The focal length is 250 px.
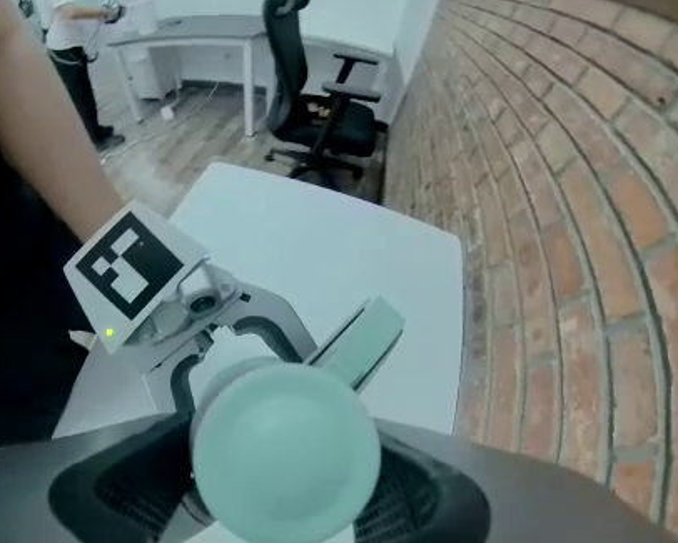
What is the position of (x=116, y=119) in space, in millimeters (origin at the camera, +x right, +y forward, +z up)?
(-2082, 1696, 1634)

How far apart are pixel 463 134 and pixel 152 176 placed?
1824 millimetres

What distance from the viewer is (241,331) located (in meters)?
0.19

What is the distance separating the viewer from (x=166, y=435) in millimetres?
55

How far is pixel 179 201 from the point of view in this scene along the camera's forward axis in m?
1.36

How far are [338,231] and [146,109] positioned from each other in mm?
2785

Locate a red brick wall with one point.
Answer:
(607, 196)

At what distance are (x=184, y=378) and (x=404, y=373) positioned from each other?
33.3cm

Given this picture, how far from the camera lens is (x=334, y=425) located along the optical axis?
1.92 inches

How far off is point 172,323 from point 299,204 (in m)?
0.41

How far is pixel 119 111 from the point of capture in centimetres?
177.4

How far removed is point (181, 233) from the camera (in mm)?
143

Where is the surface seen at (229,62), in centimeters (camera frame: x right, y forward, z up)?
(-92.7, 197.9, 211.5)

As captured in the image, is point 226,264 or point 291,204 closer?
point 226,264

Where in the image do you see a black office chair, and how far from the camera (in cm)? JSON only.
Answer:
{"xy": [314, 102], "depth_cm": 135.7}

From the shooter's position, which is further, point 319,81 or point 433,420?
point 319,81

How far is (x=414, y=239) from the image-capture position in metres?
0.54

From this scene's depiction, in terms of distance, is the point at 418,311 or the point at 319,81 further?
the point at 319,81

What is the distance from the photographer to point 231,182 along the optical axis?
0.50 meters
